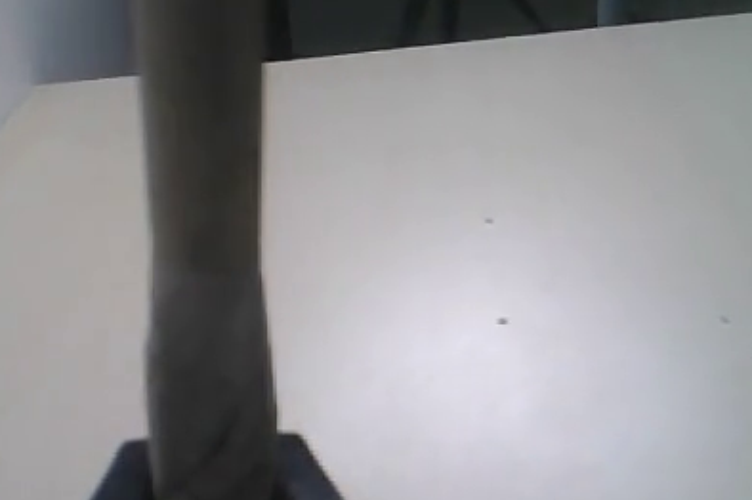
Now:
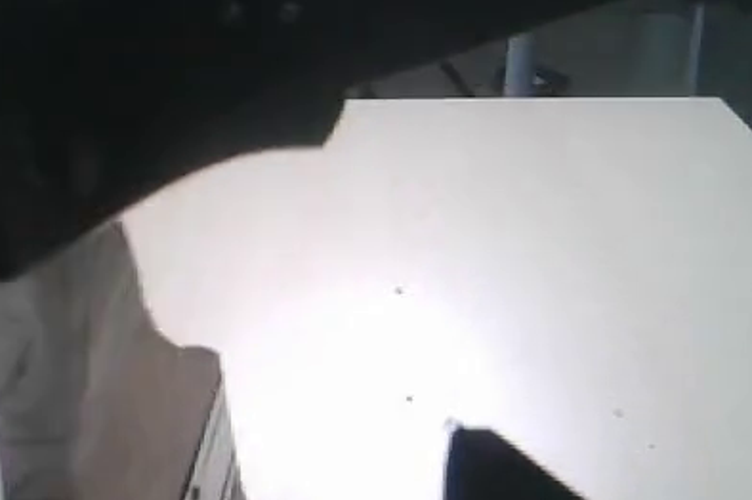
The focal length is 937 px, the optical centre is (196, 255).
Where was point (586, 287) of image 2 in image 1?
[685, 201]
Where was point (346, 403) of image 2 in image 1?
[439, 330]
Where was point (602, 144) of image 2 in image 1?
[693, 61]
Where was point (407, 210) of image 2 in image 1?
[490, 145]
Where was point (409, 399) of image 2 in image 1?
[504, 322]
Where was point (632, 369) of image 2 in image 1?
[738, 275]
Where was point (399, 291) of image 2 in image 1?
[487, 221]
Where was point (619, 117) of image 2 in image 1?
[710, 34]
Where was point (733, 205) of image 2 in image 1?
out of view
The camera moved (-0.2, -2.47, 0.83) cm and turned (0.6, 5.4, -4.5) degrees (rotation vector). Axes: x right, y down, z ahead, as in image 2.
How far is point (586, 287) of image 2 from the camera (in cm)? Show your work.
Match in image 1: (685, 201)
Lens distortion: small
Corrected for the turn = (685, 201) rotated by (-0.6, -5.4, 4.5) degrees = (580, 246)
Shift in y = 246 - 287 = -41 px
Pixels from centre = 246 - 255 = -9 px
Depth = (focal length · move down - pixels from centre · move ahead) / shift = (937 · (-2.47) - (-9) · 0.83) / (-41) = (-2314.39 - (-7.47)) / (-41) = -2306.92 / (-41) = 56.3 cm
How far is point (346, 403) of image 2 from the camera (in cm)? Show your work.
Match in image 1: (439, 330)
Lens distortion: small
Corrected for the turn = (439, 330) rotated by (-0.6, -5.4, 4.5) degrees = (340, 353)
Shift in y = 353 - 403 = -50 px
Pixels from centre = 353 - 255 = 98 px
Depth = (focal length · move down - pixels from centre · move ahead) / shift = (937 · (-2.47) - 98 · 0.83) / (-50) = (-2314.39 - 81.34) / (-50) = -2395.73 / (-50) = 47.9 cm
